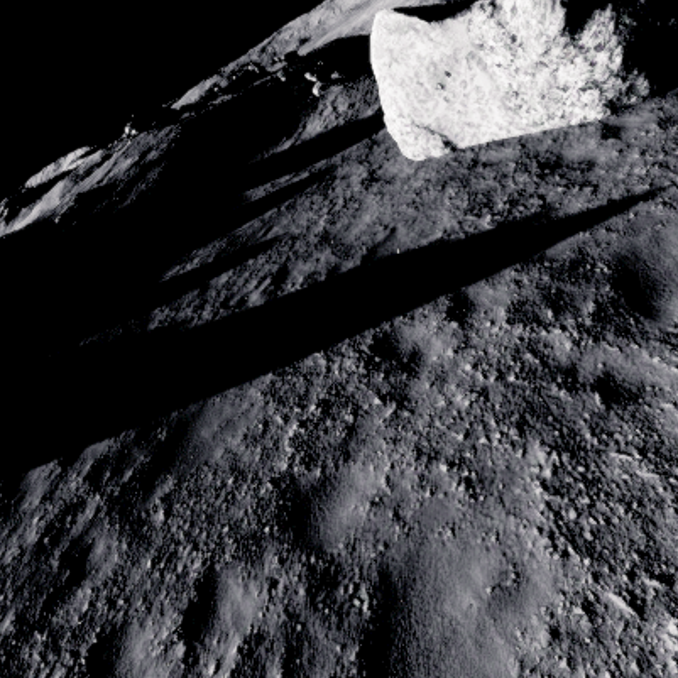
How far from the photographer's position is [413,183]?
10056 millimetres

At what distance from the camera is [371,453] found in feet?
17.6

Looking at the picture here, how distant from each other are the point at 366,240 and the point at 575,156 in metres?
3.54

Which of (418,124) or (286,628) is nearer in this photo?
(286,628)

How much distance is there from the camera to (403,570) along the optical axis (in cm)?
425

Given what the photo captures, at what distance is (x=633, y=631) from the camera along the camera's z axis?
3.14m

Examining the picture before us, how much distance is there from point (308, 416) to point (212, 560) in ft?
5.80

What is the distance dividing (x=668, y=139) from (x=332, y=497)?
6.40 m

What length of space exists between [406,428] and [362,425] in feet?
1.83

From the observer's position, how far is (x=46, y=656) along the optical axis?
5548mm

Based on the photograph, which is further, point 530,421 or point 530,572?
point 530,421

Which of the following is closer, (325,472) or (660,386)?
(660,386)

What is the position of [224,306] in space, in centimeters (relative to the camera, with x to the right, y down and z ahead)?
(-197, -58, 977)

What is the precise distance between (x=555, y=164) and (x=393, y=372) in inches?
174

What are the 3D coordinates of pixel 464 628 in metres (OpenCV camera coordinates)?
(0.87, 1.98, 3.69)

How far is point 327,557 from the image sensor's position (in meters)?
4.72

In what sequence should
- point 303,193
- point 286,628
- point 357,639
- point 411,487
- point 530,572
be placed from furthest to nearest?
point 303,193 > point 411,487 > point 286,628 > point 357,639 > point 530,572

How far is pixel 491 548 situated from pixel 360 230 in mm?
6598

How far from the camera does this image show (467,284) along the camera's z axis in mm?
6676

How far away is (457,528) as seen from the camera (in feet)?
14.0

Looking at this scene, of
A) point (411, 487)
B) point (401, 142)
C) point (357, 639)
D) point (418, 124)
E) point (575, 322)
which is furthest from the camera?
point (401, 142)

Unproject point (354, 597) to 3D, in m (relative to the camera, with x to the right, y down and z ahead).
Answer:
(0.14, 2.03, 4.30)

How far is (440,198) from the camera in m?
8.98
